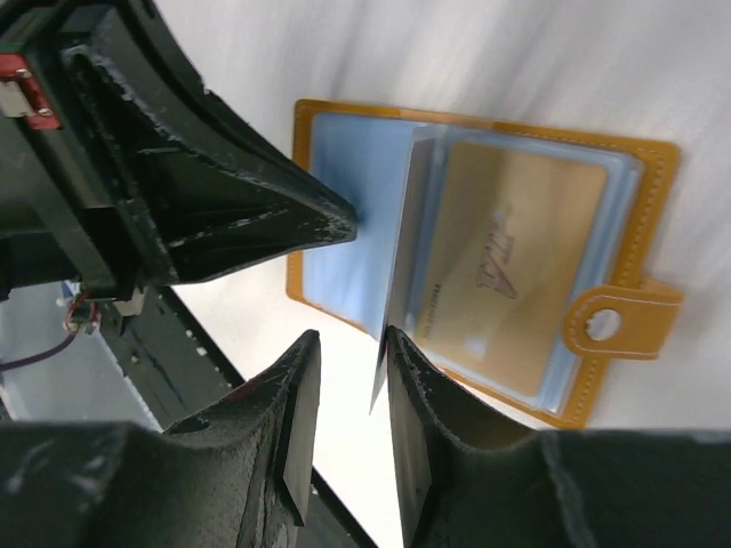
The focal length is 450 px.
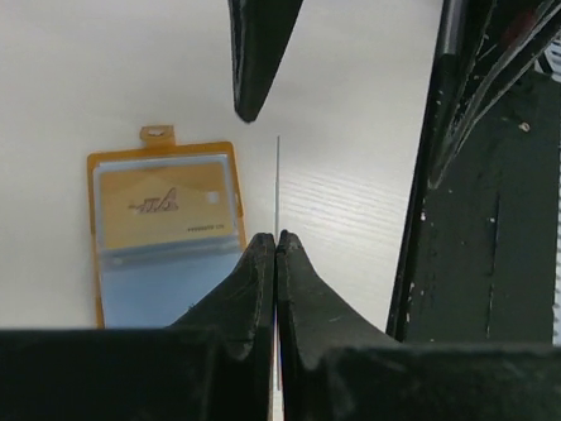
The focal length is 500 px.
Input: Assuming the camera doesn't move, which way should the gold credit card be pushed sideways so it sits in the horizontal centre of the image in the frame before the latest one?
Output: left
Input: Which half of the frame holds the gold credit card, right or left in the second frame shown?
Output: left
